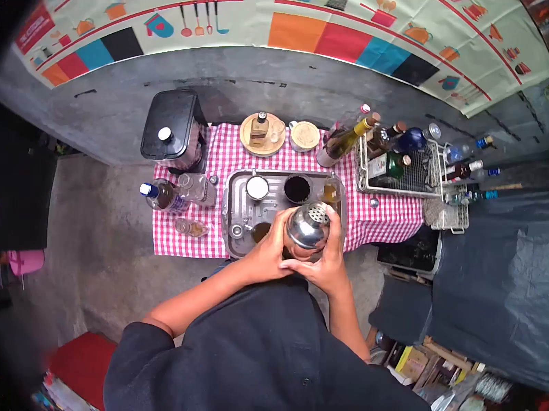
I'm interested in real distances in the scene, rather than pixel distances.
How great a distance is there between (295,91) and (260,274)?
51.1 centimetres

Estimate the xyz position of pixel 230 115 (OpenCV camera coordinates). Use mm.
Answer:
(-166, -329, 714)

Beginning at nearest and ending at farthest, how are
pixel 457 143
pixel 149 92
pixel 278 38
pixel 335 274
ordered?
pixel 335 274, pixel 278 38, pixel 149 92, pixel 457 143

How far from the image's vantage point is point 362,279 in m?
1.460

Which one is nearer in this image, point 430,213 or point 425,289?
point 430,213

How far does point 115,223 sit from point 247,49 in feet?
5.109

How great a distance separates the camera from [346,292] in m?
0.332

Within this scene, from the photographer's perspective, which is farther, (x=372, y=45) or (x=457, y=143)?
(x=457, y=143)

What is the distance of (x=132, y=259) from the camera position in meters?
1.287

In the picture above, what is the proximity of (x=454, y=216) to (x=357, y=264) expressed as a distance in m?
0.832

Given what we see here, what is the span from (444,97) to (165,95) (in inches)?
32.18

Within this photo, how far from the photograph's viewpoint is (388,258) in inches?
50.69

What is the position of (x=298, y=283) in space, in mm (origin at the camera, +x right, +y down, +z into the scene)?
(48, 165, 423)

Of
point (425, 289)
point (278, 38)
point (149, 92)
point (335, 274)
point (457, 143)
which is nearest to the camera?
point (335, 274)

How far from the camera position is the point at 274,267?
0.335 m

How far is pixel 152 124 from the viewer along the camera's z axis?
460 mm

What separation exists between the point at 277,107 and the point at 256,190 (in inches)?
11.71

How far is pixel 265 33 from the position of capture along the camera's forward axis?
0.346 meters

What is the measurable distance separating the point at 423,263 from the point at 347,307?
96.8cm

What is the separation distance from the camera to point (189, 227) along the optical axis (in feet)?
1.763

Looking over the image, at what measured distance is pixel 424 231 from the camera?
0.915 meters

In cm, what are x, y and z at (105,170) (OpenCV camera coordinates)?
(-150.2, -30.8, 139.9)
